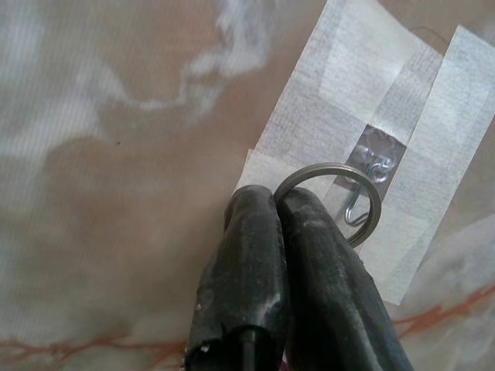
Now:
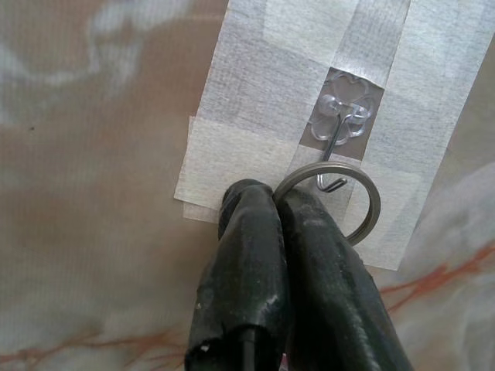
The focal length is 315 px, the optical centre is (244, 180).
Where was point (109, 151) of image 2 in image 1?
[177, 169]
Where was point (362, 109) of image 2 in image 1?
[388, 161]
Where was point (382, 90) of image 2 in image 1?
[405, 147]
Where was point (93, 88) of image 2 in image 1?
[175, 116]
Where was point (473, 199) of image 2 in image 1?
[469, 248]
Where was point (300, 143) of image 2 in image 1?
[334, 182]
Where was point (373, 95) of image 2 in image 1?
[398, 150]
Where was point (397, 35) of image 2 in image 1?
[421, 106]
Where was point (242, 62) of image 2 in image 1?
[298, 111]
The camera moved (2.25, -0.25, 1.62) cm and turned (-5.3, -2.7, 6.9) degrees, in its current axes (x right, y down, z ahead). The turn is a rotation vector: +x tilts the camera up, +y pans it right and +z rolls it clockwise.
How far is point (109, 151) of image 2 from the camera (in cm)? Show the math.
In image 1: (177, 169)
Lens distortion: small
Without the rotation = (177, 169) rotated by (5.3, 2.7, -6.9) degrees = (189, 147)
Disparity in x = 189 - 109 = 80 px
Pixels from centre = 189 - 244 = -55 px
Depth = (focal length × move right - pixels from centre × move ahead) / disparity = (315 × 2.25 - (-55) × 1.62) / 80 = (708.75 - (-89.1)) / 80 = 797.85 / 80 = 10.0 cm
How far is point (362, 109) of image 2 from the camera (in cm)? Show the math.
In image 1: (388, 161)
Lens distortion: small
Without the rotation = (388, 161) rotated by (5.3, 2.7, -6.9) degrees = (403, 112)
Disparity in x = 403 - 362 = 41 px
Pixels from centre = 403 - 244 = 159 px
Depth = (focal length × move right - pixels from centre × move ahead) / disparity = (315 × 2.25 - 159 × 1.62) / 41 = (708.75 - 257.58) / 41 = 451.17 / 41 = 11.0 cm
